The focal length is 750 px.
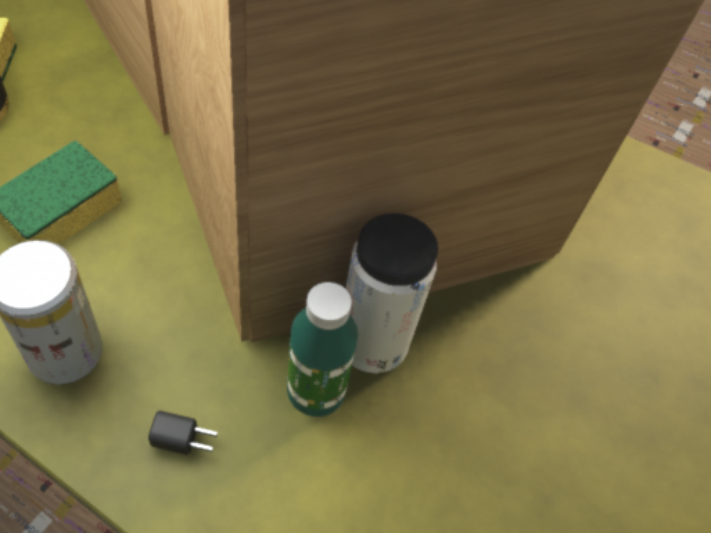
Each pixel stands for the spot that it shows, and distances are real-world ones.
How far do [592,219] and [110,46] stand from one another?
0.560 meters

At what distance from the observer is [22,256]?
52.9 centimetres

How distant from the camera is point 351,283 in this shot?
22.14 inches

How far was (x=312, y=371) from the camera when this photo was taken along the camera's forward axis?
1.805 feet

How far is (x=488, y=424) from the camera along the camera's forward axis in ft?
2.067

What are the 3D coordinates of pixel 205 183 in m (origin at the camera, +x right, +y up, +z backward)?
(-0.123, 0.068, -0.605)

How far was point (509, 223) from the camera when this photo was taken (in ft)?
2.123

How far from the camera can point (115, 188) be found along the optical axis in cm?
69.7

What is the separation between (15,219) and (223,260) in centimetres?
20.3

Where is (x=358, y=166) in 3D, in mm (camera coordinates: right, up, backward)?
(1, 66, -504)

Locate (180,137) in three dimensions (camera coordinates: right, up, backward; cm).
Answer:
(-16.3, 12.1, -68.8)

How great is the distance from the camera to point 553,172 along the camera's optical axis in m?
0.607

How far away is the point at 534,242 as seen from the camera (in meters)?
0.693

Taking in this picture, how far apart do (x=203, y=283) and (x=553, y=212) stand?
0.311m

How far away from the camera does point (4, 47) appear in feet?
2.605
